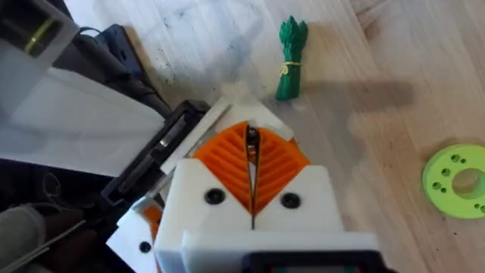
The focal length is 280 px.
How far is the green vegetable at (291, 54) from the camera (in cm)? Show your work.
Physical size ≈ 9.8 cm
Edge pixels: (289, 99), (294, 18)
Apparent size = √((294 − 289)² + (99 − 18)²) = 81 px
Distance = focal length × physical size / apparent size = 280 × 9.8 / 81 = 33.9 cm
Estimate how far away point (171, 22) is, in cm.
39.3
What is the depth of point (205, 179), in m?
0.133
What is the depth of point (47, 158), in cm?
16.6
